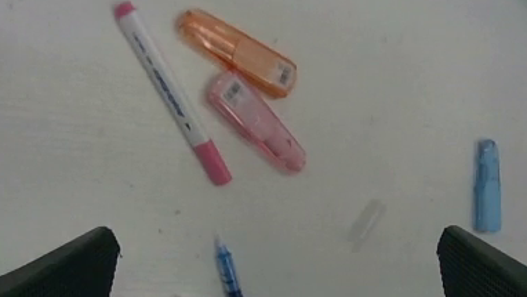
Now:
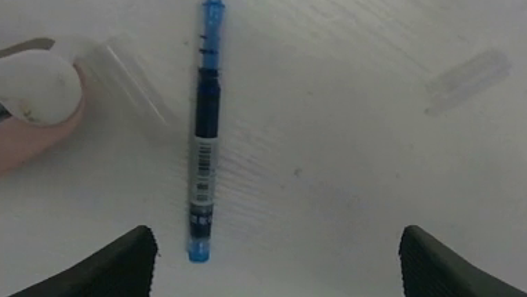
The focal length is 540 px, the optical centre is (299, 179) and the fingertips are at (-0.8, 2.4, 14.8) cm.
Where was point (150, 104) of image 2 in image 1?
out of view
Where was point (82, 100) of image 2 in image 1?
out of view
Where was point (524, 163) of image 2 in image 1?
[416, 249]
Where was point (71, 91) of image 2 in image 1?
out of view
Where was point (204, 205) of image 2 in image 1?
out of view
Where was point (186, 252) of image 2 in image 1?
out of view
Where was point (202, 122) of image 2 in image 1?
out of view
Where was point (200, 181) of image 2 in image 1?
out of view
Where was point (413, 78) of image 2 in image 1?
[337, 236]
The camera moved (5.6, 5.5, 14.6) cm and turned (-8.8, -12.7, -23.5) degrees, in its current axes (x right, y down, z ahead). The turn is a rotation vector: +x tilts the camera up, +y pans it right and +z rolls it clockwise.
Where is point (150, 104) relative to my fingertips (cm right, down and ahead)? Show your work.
In image 1: out of view, so can't triangulate
Depth ≈ 21.5 cm
Right of the camera = (x - centre x) × depth / focal length = (150 - 299) × 21.5 / 540 = -5.9 cm
Down from the camera = (y - centre y) × depth / focal length = (104 - 179) × 21.5 / 540 = -3.0 cm
Offset = (right, down, depth) - fingertips = (-5.9, -3.0, 21.5) - (-0.8, 2.4, 14.8) = (-5.1, -5.4, 6.7) cm
Between the fingers? no
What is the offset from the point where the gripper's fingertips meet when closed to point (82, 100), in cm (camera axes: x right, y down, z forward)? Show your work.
In image 1: out of view, so can't triangulate
Depth ≈ 18.4 cm
Right of the camera = (x - centre x) × depth / focal length = (82 - 299) × 18.4 / 540 = -7.4 cm
Down from the camera = (y - centre y) × depth / focal length = (100 - 179) × 18.4 / 540 = -2.7 cm
Offset = (right, down, depth) - fingertips = (-7.4, -2.7, 18.4) - (-0.8, 2.4, 14.8) = (-6.6, -5.1, 3.6) cm
Between the fingers? no
